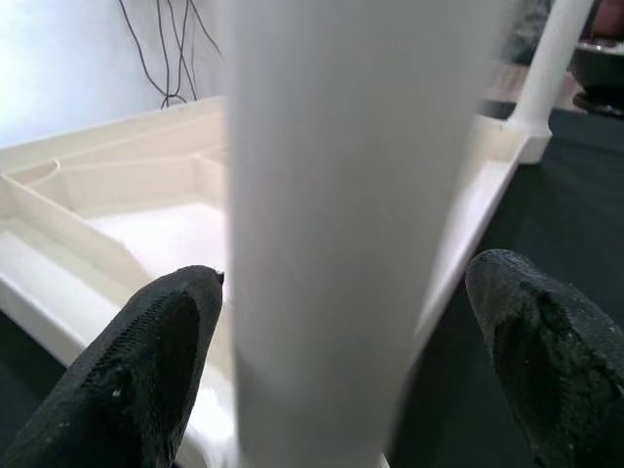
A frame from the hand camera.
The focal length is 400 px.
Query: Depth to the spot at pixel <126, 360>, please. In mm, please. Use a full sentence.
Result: The spot at pixel <126, 360> appears at a camera distance of 62 millimetres.
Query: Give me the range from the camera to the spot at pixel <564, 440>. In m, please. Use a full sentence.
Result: The camera is separated from the spot at pixel <564, 440> by 0.065 metres.
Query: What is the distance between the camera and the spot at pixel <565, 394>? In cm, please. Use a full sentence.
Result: From the lens, the spot at pixel <565, 394> is about 6.4 centimetres away.
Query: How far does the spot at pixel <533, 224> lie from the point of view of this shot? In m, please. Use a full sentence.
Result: From the viewpoint of this photo, the spot at pixel <533, 224> is 0.339 metres away.
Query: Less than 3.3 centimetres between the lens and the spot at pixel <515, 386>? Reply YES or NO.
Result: NO
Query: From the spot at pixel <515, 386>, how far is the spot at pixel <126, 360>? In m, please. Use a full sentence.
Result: The segment joining the spot at pixel <515, 386> and the spot at pixel <126, 360> has a length of 0.072 metres.
